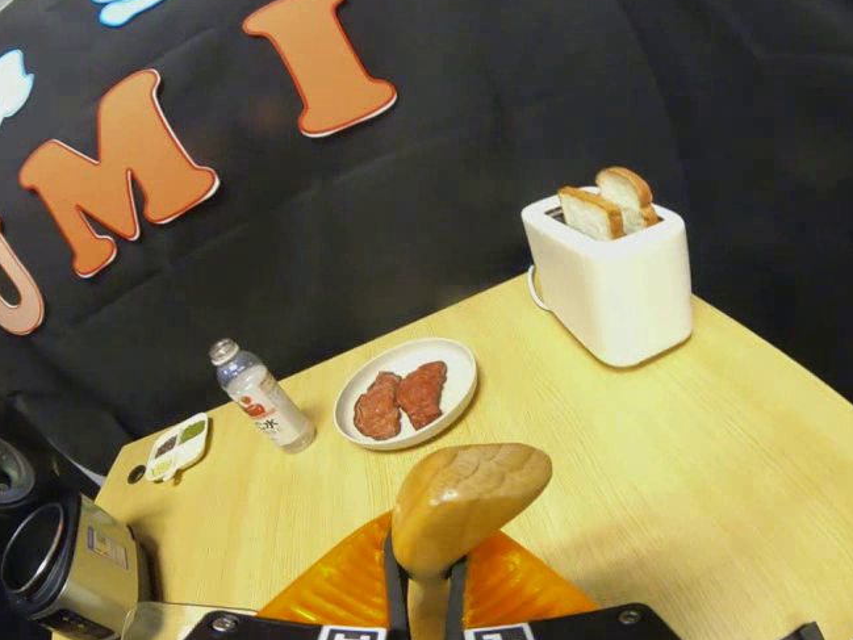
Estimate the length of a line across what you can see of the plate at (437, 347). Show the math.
True size: about 20.4 cm
Edge pixels: (337, 430), (475, 361)
Size in the image = sqrt((475 - 337)^2 + (430 - 361)^2) = 154 px
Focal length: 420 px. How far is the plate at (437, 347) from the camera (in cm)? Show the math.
Depth = focal length * true size / size in the image = 420 * 20.4 / 154 = 55.6 cm
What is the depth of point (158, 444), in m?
0.715
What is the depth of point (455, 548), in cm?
9.5
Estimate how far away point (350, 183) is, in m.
0.635
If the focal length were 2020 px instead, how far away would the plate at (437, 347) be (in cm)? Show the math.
Depth = focal length * true size / size in the image = 2020 * 20.4 / 154 = 267.6 cm
